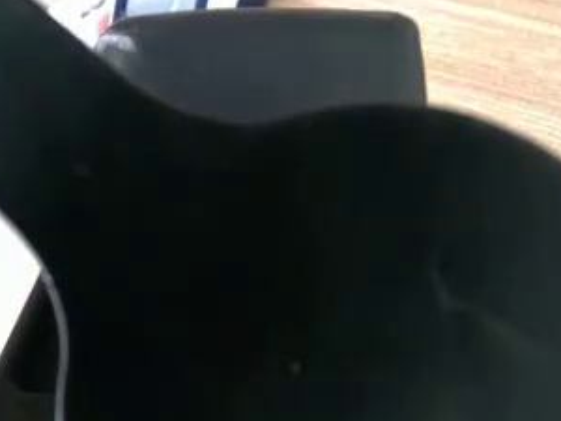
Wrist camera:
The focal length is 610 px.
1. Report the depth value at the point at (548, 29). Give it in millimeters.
Roughly 368 millimeters from the viewpoint.
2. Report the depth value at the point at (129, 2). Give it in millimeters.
Roughly 426 millimeters from the viewpoint.
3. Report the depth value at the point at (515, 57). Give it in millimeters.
Roughly 373 millimeters from the viewpoint.
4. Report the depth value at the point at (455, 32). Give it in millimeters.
Roughly 390 millimeters from the viewpoint.
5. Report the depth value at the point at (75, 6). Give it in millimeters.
Roughly 454 millimeters from the viewpoint.
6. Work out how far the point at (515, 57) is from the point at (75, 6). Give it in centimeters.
I'd say 30.3 centimeters.
